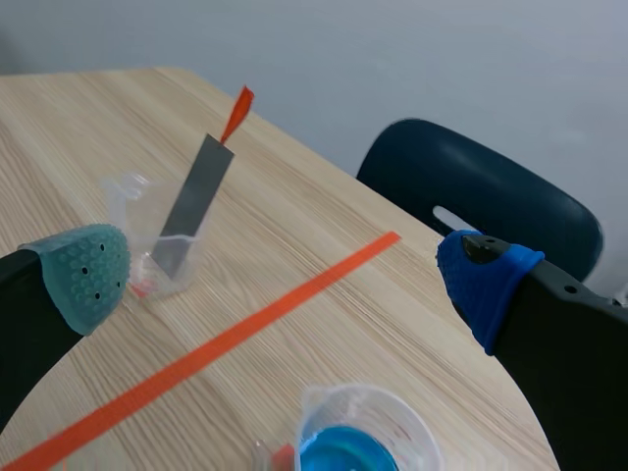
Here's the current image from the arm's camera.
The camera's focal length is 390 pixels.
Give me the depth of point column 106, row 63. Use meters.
1.044 m or so.
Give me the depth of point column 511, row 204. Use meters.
0.678 m or so.
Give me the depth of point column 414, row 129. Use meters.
0.748 m or so.
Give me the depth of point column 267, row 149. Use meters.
0.676 m or so.
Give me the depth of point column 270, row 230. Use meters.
0.508 m or so.
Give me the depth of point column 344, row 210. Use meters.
0.584 m or so.
